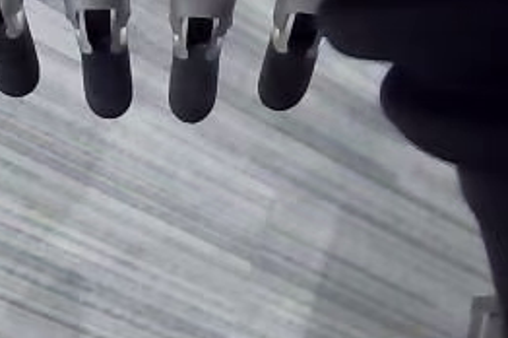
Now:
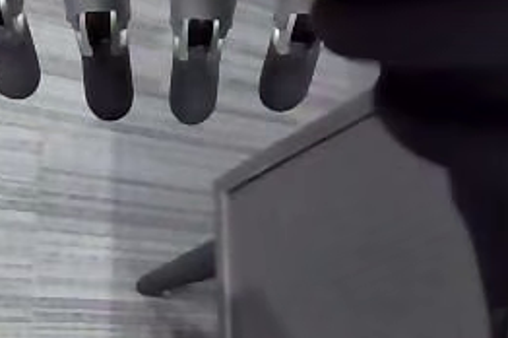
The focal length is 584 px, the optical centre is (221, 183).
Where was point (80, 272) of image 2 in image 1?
[274, 332]
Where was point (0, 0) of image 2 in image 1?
on the gripper
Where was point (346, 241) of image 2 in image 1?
out of view
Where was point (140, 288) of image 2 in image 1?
out of view
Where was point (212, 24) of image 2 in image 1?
on the gripper
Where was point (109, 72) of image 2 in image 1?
on the gripper
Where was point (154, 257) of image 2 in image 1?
out of view
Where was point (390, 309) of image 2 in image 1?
out of view
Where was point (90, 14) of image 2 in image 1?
on the gripper
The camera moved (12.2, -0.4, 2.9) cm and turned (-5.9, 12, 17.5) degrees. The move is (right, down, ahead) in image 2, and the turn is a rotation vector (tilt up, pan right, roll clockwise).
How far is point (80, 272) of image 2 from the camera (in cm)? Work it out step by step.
Match in image 1: (274, 332)
Lens distortion: small
Corrected for the turn = (274, 332) rotated by (5.9, -12, -17.5) degrees = (186, 266)
Shift in x = 186 - 80 = 106 px
Pixels from centre = 186 - 221 = -35 px
Depth = (focal length * move right - pixels from centre * move ahead) / shift = (584 * 12.2 - (-35) * 2.9) / 106 = (7124.8 - (-101.5)) / 106 = 7226.3 / 106 = 68.2 cm
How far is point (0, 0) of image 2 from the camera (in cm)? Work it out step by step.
Match in image 1: it moves with the camera, so can't triangulate
Estimated depth ~ 13.2 cm
